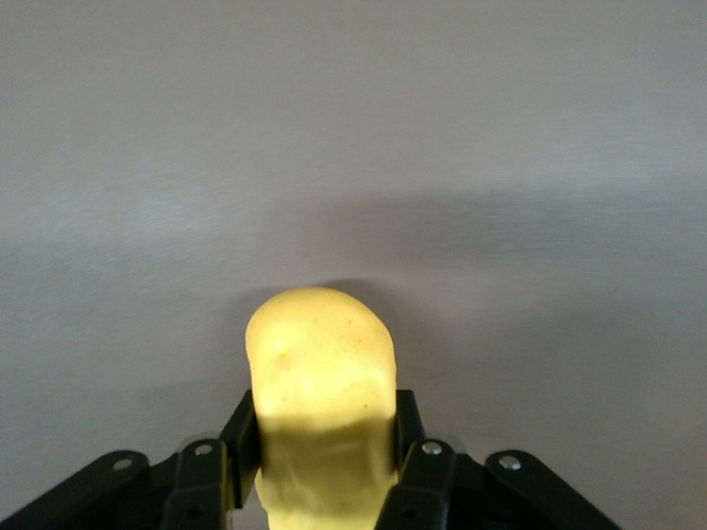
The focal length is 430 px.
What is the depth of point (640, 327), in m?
0.172
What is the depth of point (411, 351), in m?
0.173
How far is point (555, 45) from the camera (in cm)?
16.9
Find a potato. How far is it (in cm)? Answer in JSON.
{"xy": [317, 347], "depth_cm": 13.4}
